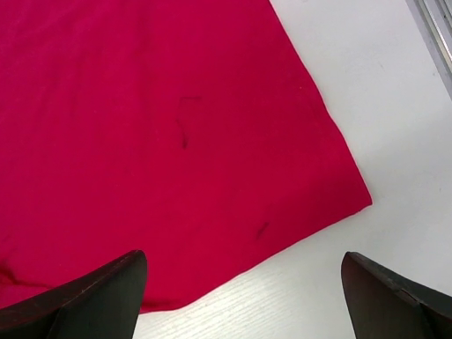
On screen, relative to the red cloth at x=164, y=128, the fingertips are lower.
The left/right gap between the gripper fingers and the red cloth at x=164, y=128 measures 8 centimetres left.
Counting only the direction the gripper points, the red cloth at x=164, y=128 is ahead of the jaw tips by 20 centimetres.
